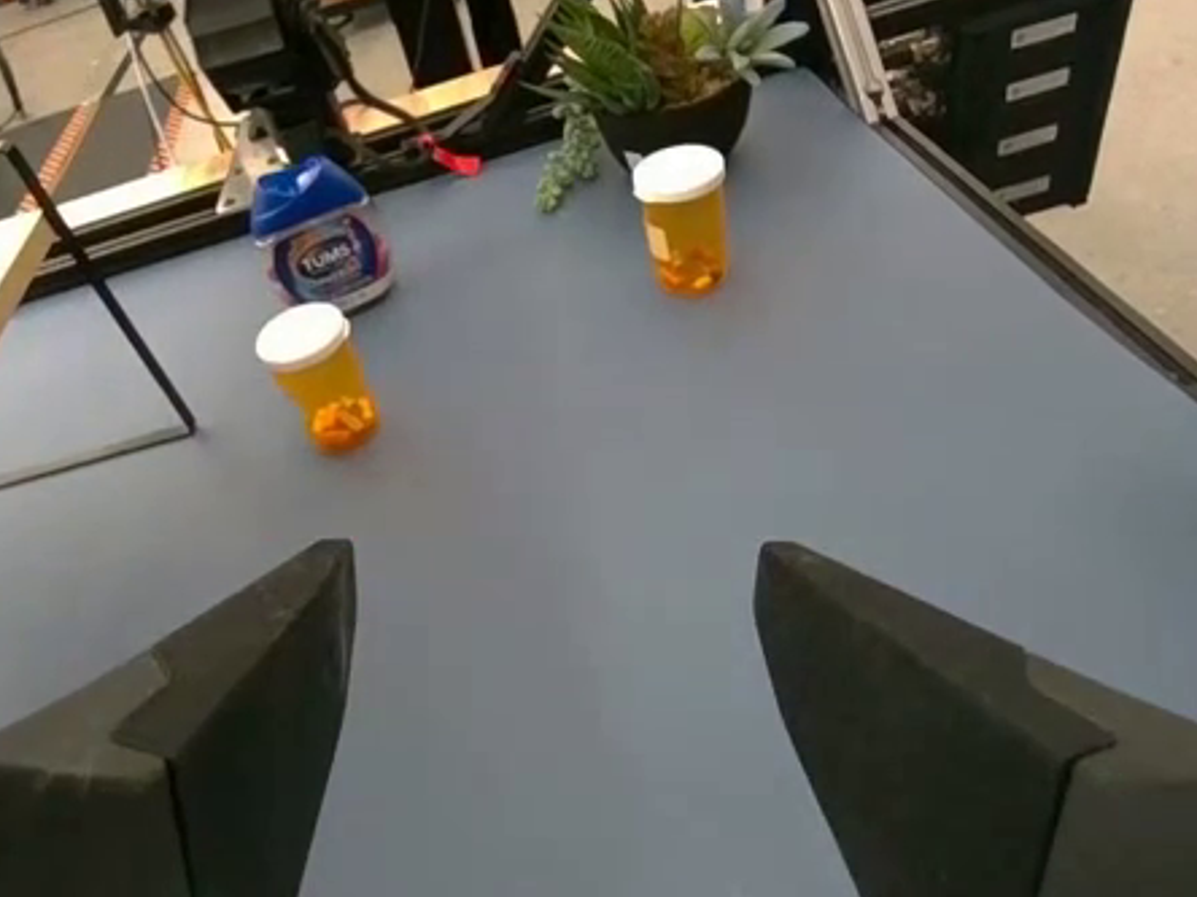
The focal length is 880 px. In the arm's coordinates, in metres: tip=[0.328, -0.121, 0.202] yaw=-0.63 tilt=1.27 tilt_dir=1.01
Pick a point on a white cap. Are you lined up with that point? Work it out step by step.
White cap: pixel (678, 173)
Spot straight below the gripper: below the picture
Offset right in the picture ~ 0.068 m
Offset up in the picture ~ 0.349 m
Picture right, in the arm's axes = (cos(yaw), sin(yaw)) = (cos(-0.63), sin(-0.63)) = (0.808, -0.589)
Picture up, in the arm's axes = (-sin(yaw), cos(yaw)) = (0.589, 0.808)
Move = offset right * picture right + offset up * picture up = 0.068 * (0.808, -0.589) + 0.349 * (0.589, 0.808) = (0.261, 0.242) m
Goal = tip + move = (0.328, -0.121) + (0.261, 0.242) = (0.589, 0.121) m
Distance to move = sqrt(0.261**2 + 0.242**2) = 0.356 m
Lined up (within 0.02 m)? 0.356 >= 0.02, so no
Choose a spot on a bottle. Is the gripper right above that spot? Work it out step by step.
Bottle: pixel (314, 227)
Spot straight below the gripper: below the picture
Offset right in the picture ~ -0.135 m
Offset up in the picture ~ 0.394 m
Picture right, in the arm's axes = (cos(yaw), sin(yaw)) = (cos(-0.63), sin(-0.63)) = (0.808, -0.589)
Picture up, in the arm's axes = (-sin(yaw), cos(yaw)) = (0.589, 0.808)
Move = offset right * picture right + offset up * picture up = -0.135 * (0.808, -0.589) + 0.394 * (0.589, 0.808) = (0.123, 0.398) m
Goal = tip + move = (0.328, -0.121) + (0.123, 0.398) = (0.451, 0.277) m
Distance to move = sqrt(0.123**2 + 0.398**2) = 0.417 m
Lined up (within 0.02 m)? 0.417 >= 0.02, so no
